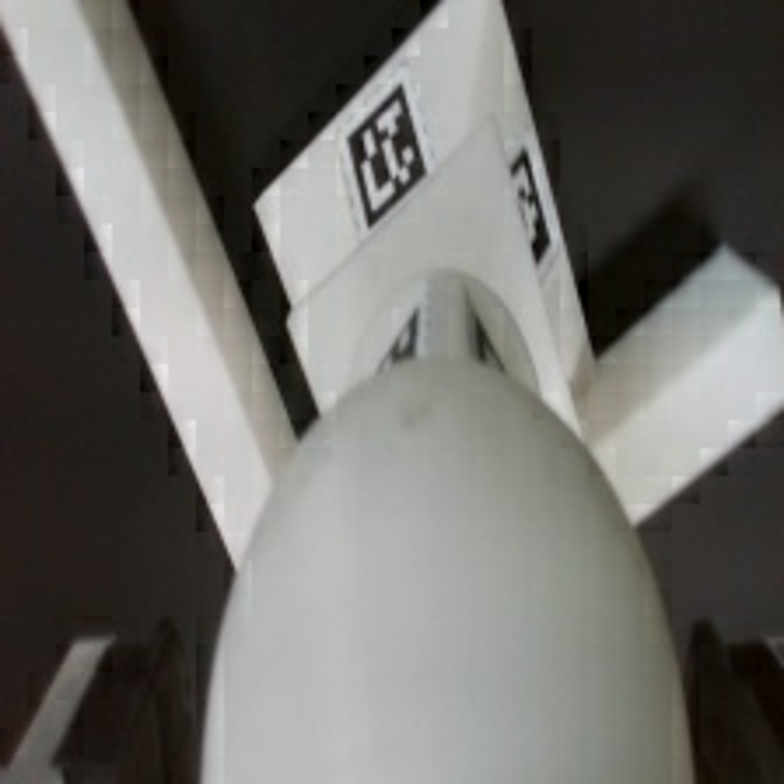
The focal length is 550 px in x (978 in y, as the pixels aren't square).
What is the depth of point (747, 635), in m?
0.22
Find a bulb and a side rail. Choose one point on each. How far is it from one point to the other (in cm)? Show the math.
Bulb: pixel (439, 561), depth ≈ 5.4 cm
Side rail: pixel (141, 264), depth ≈ 16.2 cm
Difference in the image plane ≈ 8.4 cm
Depth difference = 16.2 - 5.4 = 10.8 cm
Distance = √(difference in the image plane² + depth difference²) = √(8.4² + 10.8²) = 13.7 cm
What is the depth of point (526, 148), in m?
0.17
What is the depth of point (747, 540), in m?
0.21
